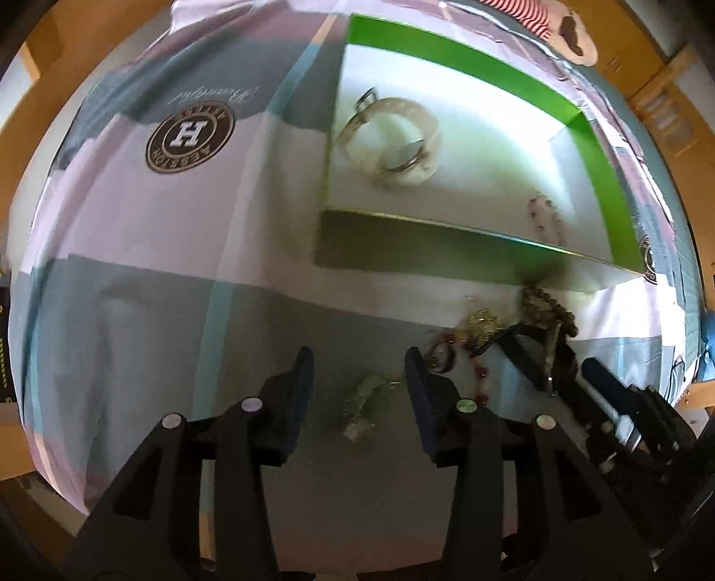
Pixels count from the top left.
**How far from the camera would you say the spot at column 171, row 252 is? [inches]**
5.9 inches

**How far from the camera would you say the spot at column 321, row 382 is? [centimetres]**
15.1 centimetres

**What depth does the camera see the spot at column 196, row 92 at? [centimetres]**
18.1 centimetres

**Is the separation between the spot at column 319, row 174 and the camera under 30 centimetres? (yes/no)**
yes

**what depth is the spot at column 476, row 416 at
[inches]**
2.7 inches

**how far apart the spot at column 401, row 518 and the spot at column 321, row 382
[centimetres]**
11.7 centimetres

